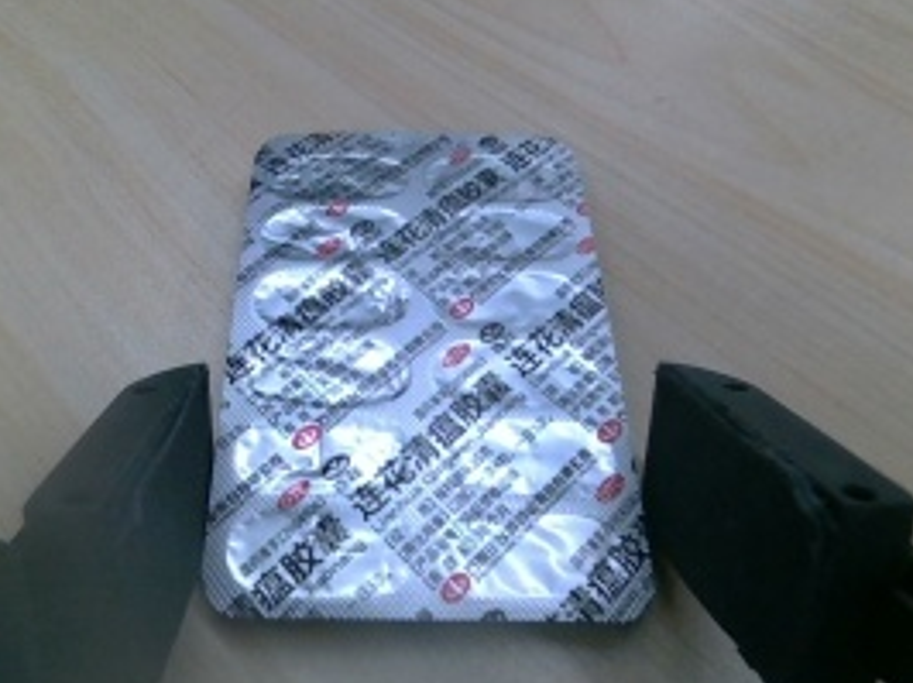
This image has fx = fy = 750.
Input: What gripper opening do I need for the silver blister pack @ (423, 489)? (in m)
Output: ~0.05 m
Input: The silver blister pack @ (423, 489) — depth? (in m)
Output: ~0.09 m
